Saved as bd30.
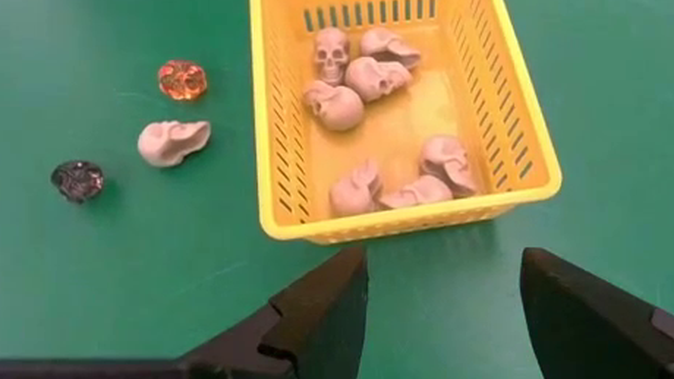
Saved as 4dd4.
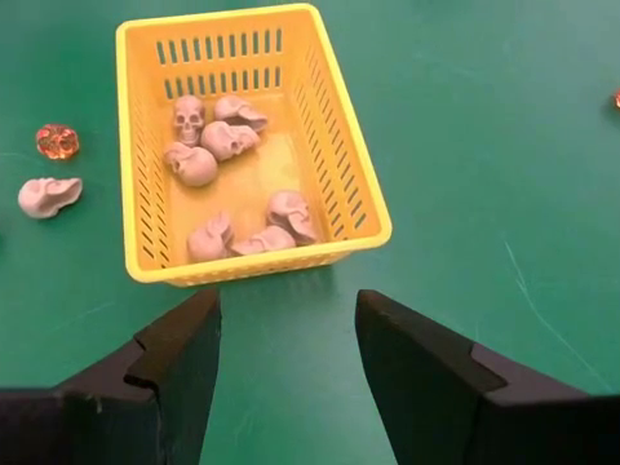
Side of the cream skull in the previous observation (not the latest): left.
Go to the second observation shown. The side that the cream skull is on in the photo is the left.
